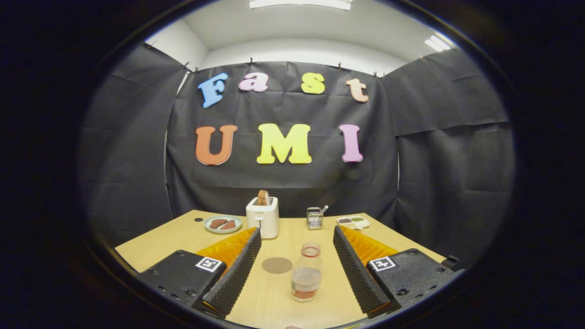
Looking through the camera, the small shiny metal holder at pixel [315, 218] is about 67.4 centimetres away.
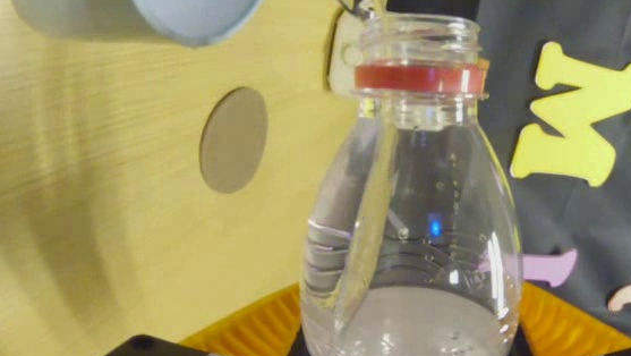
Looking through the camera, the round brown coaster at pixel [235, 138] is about 32.4 centimetres away.
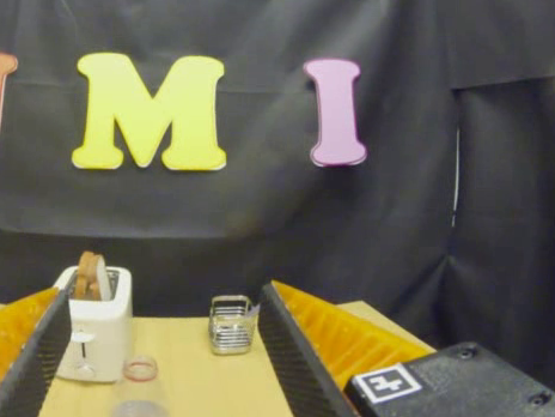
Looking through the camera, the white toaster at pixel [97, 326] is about 47.4 centimetres away.
